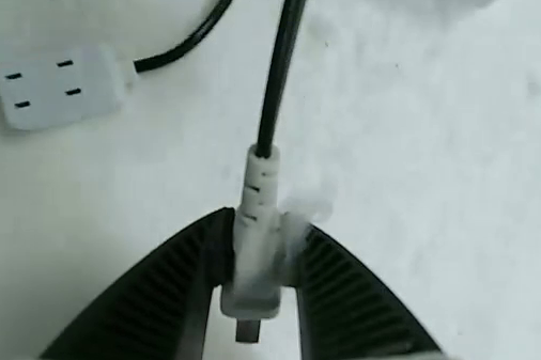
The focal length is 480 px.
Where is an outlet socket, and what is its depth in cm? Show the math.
Location: (61, 85)
Endpoints: (59, 49), (73, 122)
Size in the image = √((73 − 59)² + (122 − 49)²) = 74 px
Real size ≈ 3.2 cm
Distance = focal length × real size / size in the image = 480 × 3.2 / 74 = 20.8 cm
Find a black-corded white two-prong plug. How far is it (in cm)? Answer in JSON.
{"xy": [253, 272], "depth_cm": 12.7}
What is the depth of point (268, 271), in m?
0.128
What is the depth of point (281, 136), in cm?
21.8
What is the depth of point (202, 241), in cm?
11.9
